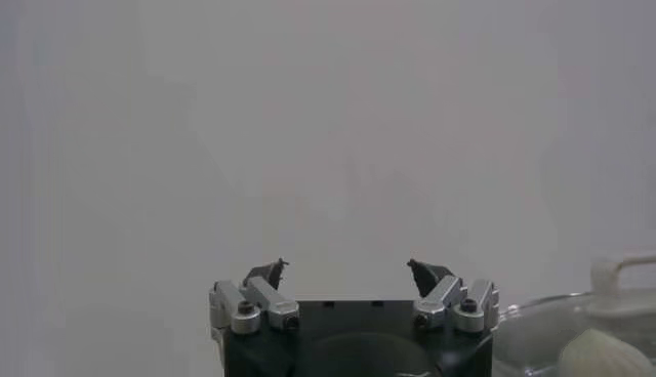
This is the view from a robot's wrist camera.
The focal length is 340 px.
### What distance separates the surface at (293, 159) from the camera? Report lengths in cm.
44.9 cm

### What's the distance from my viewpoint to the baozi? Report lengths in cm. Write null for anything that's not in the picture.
31.9 cm

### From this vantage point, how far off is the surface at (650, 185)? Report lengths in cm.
54.0 cm

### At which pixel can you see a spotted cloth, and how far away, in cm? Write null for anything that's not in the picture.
null

